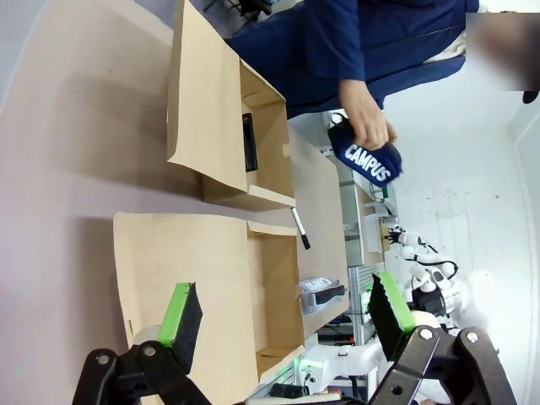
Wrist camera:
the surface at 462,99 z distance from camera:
99.2 in
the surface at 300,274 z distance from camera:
30.7 in
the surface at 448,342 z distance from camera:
3.4 in
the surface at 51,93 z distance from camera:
10.4 in
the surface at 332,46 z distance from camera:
19.9 in
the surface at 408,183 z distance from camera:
133.7 in
